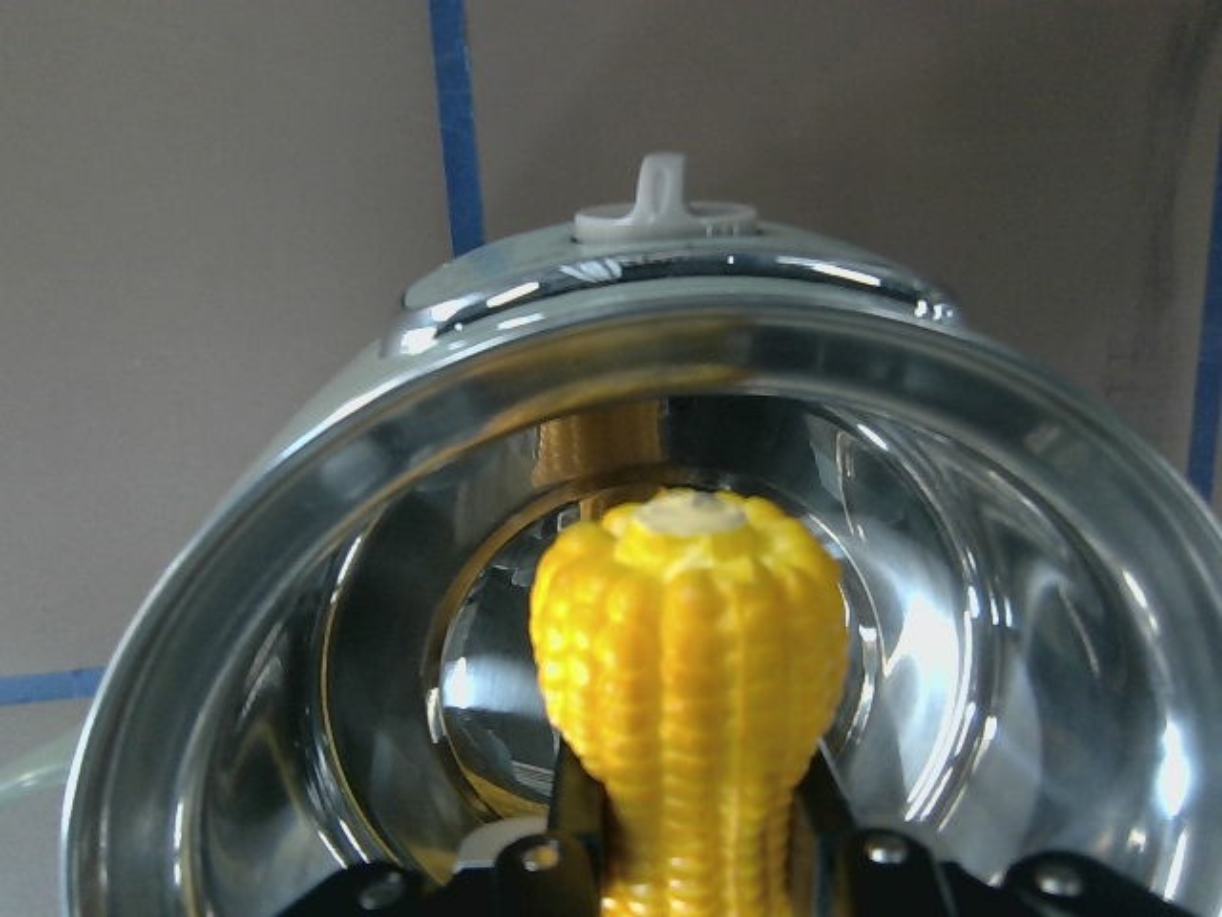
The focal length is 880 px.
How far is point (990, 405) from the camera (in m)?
0.159
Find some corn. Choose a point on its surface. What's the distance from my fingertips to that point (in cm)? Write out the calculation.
Where the fingertips would meet: at (684, 779), depth ≈ 16.0 cm
Corn: at (690, 635), depth ≈ 12.9 cm
Forward = object depth - fingertip depth = 12.9 - 16.0 = -3.1 cm
Right of the fingertips ≈ -0.2 cm
Down from the fingertips ≈ -3.2 cm
Distance = √(forward² + right² + down²) = √((-3.1)² + (-0.2)² + (-3.2)²) = 4.5 cm
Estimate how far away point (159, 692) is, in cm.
15.3
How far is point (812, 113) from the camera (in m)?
0.266
